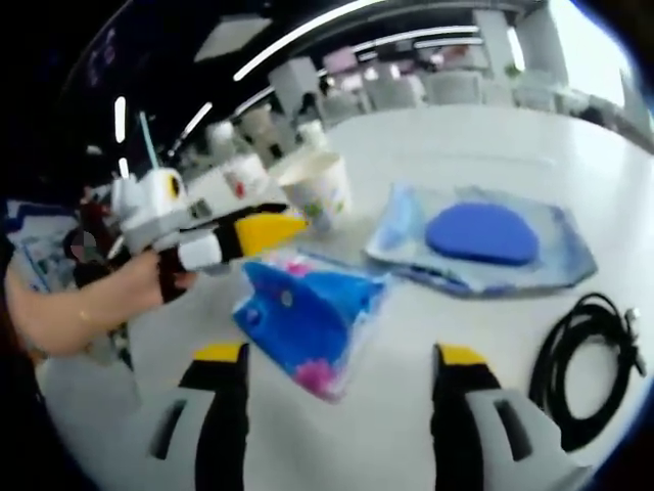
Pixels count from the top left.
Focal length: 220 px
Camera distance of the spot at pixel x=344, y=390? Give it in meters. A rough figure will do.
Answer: Looks like 0.12 meters.
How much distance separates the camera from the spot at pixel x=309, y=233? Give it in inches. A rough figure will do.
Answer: I'd say 11 inches.
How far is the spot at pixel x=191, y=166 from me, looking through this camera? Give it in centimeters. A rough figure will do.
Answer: 480 centimeters, roughly.
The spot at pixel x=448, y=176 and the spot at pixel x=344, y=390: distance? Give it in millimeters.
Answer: Roughly 289 millimeters.
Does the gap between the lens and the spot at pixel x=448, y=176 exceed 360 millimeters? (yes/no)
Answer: no
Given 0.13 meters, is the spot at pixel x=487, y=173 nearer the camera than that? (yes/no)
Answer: no
